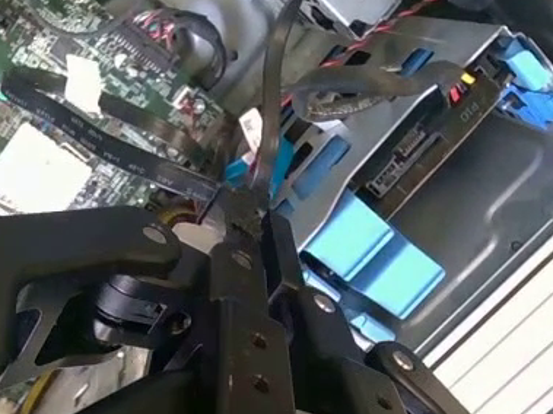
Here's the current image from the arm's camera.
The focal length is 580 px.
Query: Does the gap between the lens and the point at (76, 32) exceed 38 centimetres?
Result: nope
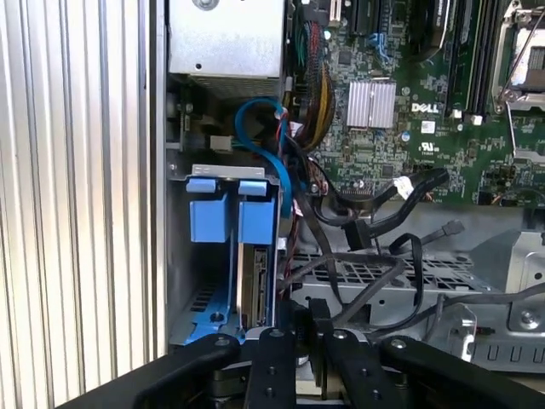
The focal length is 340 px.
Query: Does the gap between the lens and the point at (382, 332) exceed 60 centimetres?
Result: nope
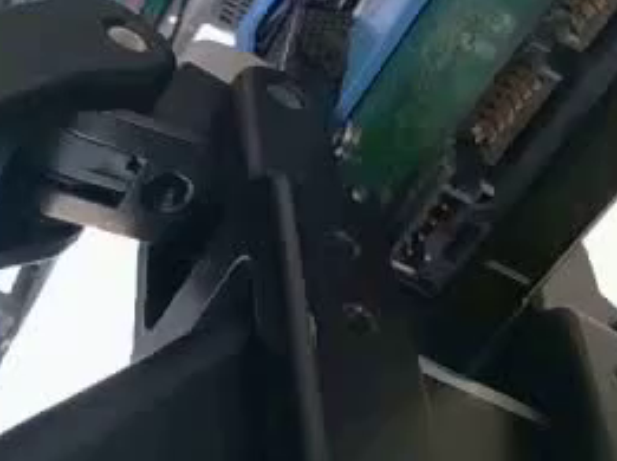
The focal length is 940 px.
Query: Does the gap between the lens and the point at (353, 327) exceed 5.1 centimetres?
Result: yep
